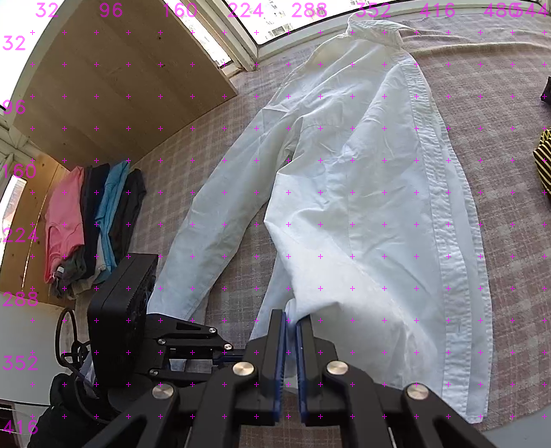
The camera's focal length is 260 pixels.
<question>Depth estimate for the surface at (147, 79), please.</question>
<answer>about 38.9 centimetres</answer>
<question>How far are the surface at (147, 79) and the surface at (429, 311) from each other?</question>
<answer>about 53.6 centimetres</answer>
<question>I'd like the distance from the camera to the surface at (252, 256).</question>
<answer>about 30.7 centimetres</answer>
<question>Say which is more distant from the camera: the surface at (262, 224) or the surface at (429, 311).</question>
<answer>the surface at (262, 224)</answer>
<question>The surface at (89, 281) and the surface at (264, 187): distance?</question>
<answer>about 39.1 centimetres</answer>
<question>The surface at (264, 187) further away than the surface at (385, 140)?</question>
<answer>yes</answer>
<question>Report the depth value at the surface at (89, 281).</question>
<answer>about 41.3 centimetres</answer>
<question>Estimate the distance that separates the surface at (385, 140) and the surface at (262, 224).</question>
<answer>about 17.1 centimetres</answer>
